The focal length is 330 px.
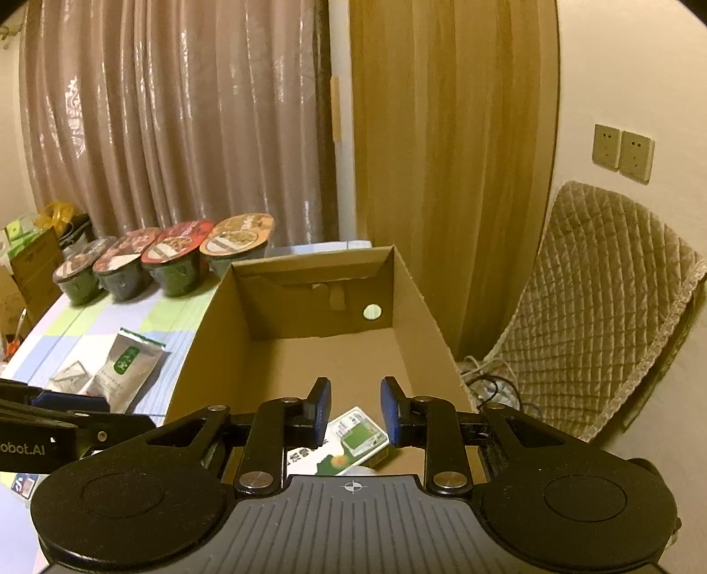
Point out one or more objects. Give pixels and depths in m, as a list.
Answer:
- white-and-green carton (354, 437): 0.297 m

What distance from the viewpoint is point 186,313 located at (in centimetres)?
53.7

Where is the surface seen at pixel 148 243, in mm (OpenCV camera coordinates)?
(-429, -134, 596)

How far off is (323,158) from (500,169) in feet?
3.096

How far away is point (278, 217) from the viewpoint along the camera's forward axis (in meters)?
1.553

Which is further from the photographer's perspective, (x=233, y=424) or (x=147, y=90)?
(x=147, y=90)

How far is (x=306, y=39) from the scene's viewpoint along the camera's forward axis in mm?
1056

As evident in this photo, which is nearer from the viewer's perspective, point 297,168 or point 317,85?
point 317,85

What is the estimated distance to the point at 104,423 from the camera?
0.104m

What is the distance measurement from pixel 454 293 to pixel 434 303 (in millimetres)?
61

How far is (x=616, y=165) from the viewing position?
0.457 meters

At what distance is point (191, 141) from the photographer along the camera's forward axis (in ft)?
4.122

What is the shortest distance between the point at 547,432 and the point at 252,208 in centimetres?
163.3

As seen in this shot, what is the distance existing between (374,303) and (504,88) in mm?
585

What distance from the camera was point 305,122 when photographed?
1.283 m

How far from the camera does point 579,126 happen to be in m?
0.537

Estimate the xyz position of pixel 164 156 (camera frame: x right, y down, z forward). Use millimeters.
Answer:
(-877, -706, 1253)

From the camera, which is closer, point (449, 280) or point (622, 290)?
point (622, 290)
